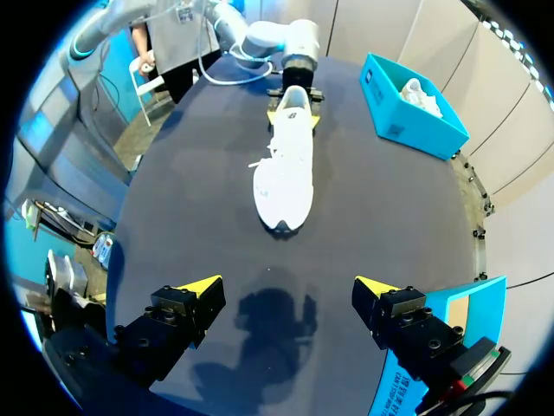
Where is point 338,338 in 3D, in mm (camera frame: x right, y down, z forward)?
(85, 221, 259)

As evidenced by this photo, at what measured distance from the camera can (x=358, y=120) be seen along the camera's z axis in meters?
0.451

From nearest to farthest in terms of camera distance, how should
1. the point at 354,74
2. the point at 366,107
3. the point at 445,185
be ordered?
1. the point at 445,185
2. the point at 366,107
3. the point at 354,74

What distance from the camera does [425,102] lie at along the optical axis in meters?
0.394

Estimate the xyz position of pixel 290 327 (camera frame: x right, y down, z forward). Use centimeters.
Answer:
(0.1, 19.2, 26.5)

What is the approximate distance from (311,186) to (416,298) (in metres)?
0.253

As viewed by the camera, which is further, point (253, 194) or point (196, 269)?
point (253, 194)

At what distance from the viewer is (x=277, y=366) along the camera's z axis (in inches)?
9.25

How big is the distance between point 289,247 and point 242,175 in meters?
0.173

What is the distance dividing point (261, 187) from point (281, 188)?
32mm

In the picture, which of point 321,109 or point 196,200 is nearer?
point 196,200

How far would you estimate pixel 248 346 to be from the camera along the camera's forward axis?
0.247 meters

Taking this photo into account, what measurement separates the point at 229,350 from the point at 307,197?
0.990 ft

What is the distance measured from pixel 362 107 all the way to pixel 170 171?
58.0 centimetres

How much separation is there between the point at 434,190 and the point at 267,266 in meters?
0.472

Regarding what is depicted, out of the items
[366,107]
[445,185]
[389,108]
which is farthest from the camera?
[366,107]

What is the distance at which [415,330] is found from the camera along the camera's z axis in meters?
0.050

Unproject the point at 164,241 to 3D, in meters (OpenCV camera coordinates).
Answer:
(-0.251, 0.056, 0.300)

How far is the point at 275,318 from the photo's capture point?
26.9 cm

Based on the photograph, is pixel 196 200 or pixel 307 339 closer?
pixel 307 339

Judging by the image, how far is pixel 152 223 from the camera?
0.311 meters

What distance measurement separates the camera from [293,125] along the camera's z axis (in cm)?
28.1

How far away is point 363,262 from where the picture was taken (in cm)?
31.2
